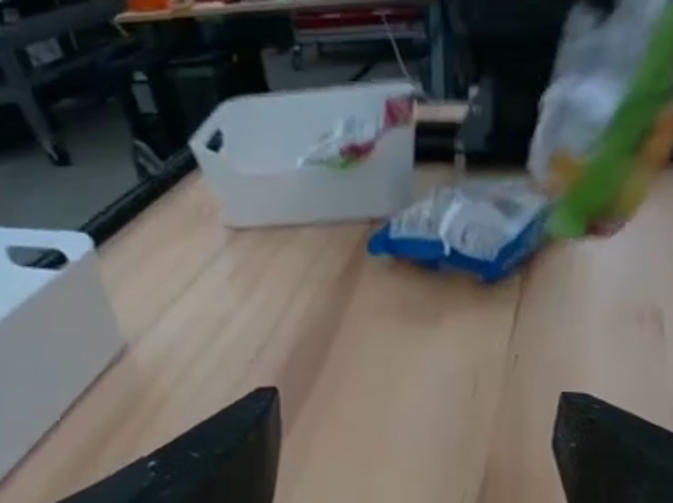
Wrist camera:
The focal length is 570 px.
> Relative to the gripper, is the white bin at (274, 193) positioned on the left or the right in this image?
left
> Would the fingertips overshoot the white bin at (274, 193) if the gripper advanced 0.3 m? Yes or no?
No
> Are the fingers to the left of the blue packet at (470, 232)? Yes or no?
Yes
